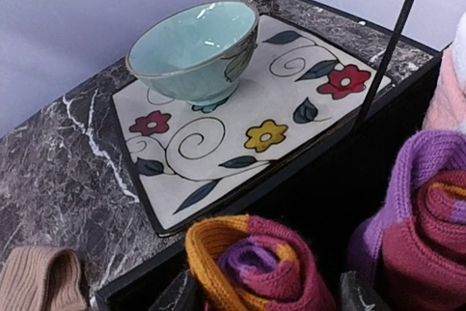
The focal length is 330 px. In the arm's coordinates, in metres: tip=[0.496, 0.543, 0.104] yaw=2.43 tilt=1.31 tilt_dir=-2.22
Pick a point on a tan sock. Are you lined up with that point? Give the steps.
Tan sock: pixel (39, 305)
Where the gripper would land if lowered vertically: (270, 288)
Error right in the picture ≈ -0.185 m
Error up in the picture ≈ 0.006 m (as if seen from straight overhead; perspective puts the point's pixel below the landing spot)
Picture right, in the arm's axes = (cos(yaw), sin(yaw)) = (cos(2.43), sin(2.43)) = (-0.757, 0.653)
Picture up, in the arm's axes = (-sin(yaw), cos(yaw)) = (-0.653, -0.757)
Move = error right × picture right + error up × picture up = -0.185 × (-0.757, 0.653) + 0.006 × (-0.653, -0.757) = (0.136, -0.125) m
Goal = tip + move = (0.496, 0.543) + (0.136, -0.125) = (0.632, 0.418) m
Distance to move = √(0.136² + (-0.125)²) = 0.185 m
Lined up (within 0.02 m)? 0.185 ≥ 0.02, so no
